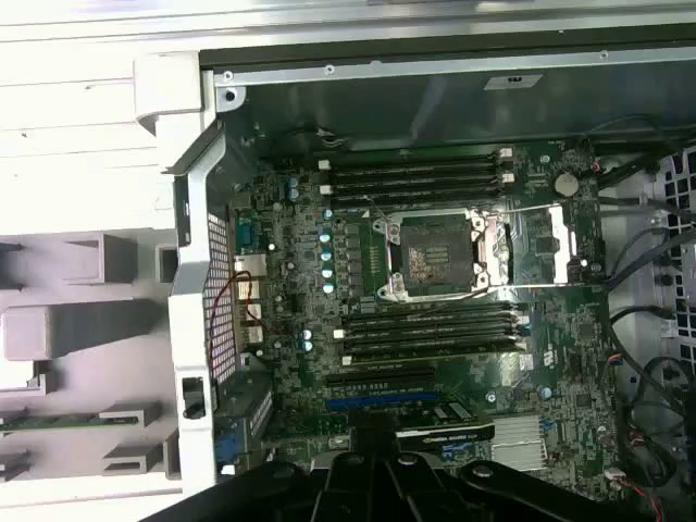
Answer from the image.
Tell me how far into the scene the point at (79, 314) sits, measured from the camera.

25.9 cm

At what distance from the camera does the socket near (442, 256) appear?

35.8 cm

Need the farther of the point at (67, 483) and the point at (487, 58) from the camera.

the point at (67, 483)

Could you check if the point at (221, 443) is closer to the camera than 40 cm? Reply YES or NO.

YES

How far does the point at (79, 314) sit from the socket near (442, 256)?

26.3 cm

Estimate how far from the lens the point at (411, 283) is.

35.5 cm

